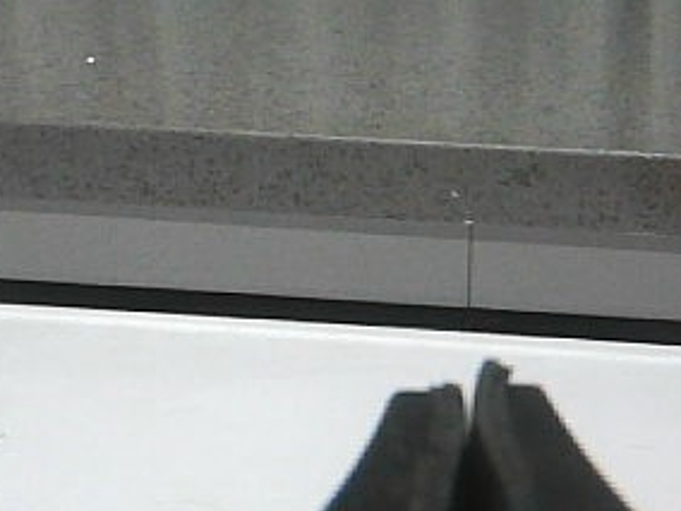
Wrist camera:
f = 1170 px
Q: Please tell me the depth of the surface at (128, 82) as seen from the camera. (Unit: inches)
A: Estimated at 25.0 in.
Q: What depth would a depth sensor at the camera report for the surface at (528, 329)? (Unit: inches)
A: 22.8 in.
Q: I want to know how far the surface at (159, 344) is from the camera. (Unit: inches)
A: Roughly 22.5 in.
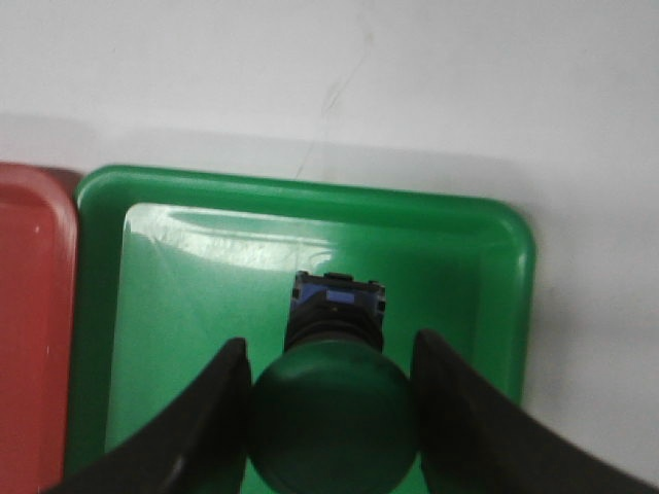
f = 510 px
Q: Please tell me the depth of the surface at (325, 46) as seen from the camera. (Unit: inches)
A: Estimated at 11.6 in.
Q: What depth would a depth sensor at the camera report for the surface at (418, 358)? (Unit: inches)
A: 4.1 in.
Q: I want to know how far the surface at (214, 315) is from the camera. (Unit: inches)
A: Roughly 12.0 in.
